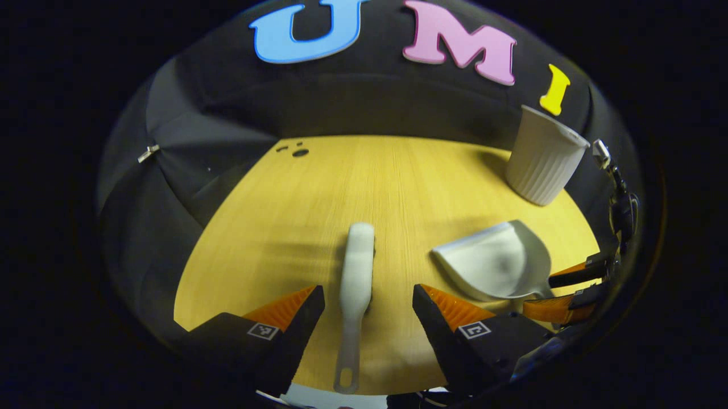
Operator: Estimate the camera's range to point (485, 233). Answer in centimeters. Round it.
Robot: 27
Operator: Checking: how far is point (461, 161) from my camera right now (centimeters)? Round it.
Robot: 45
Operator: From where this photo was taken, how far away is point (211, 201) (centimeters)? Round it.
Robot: 49
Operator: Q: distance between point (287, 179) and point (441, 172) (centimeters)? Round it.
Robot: 37
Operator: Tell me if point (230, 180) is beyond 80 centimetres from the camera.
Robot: No.
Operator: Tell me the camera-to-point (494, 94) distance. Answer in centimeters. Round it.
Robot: 34
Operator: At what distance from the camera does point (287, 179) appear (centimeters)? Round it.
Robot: 41
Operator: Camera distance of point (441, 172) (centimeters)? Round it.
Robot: 41
